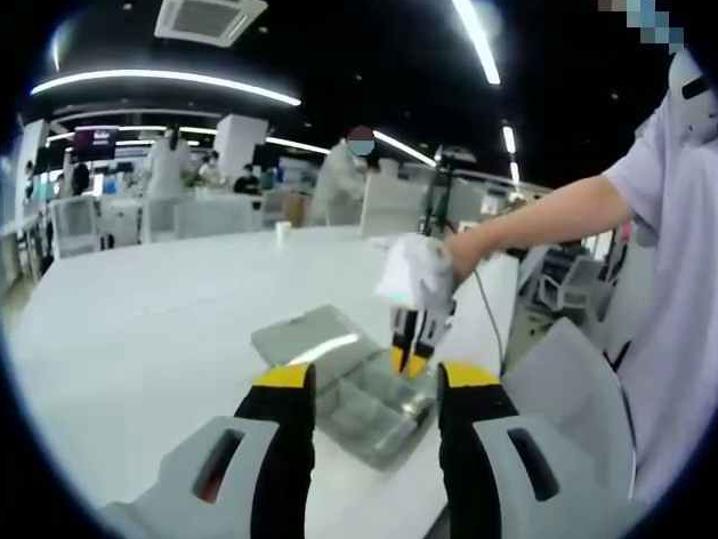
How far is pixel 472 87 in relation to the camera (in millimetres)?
2455

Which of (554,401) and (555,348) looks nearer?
(554,401)

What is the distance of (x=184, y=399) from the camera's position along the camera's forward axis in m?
0.23

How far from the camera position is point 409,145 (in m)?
4.80

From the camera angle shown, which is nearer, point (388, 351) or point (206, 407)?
point (206, 407)

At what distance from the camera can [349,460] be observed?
0.21 meters

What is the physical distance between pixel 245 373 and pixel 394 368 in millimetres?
223

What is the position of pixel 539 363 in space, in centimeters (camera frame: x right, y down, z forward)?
(28.5, 15.5, 28.7)

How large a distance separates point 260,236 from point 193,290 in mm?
653

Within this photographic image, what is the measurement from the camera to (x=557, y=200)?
22.7 cm

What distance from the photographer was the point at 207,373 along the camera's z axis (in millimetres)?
290

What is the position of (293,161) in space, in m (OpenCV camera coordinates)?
(-1.446, -2.341, 4.816)

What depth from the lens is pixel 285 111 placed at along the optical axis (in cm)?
433.9

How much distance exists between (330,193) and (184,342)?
56.83 inches

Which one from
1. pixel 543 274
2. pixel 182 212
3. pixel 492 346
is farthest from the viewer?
pixel 543 274

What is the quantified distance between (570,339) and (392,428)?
0.28 metres

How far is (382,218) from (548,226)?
1.21m

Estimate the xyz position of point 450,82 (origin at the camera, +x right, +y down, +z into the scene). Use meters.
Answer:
(1.266, -2.647, 2.510)

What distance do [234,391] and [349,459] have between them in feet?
0.59

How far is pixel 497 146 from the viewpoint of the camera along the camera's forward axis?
158.67 inches

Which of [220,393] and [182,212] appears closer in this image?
[220,393]

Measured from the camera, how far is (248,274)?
673 millimetres

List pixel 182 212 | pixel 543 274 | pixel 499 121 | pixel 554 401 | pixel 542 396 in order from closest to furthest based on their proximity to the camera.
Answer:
pixel 554 401 → pixel 542 396 → pixel 182 212 → pixel 543 274 → pixel 499 121
